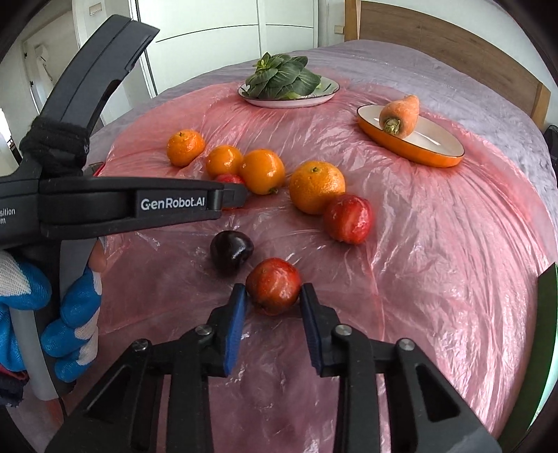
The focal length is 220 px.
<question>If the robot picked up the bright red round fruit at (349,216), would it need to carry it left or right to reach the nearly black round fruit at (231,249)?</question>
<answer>Left.</answer>
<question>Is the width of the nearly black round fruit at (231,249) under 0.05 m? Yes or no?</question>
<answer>Yes.</answer>
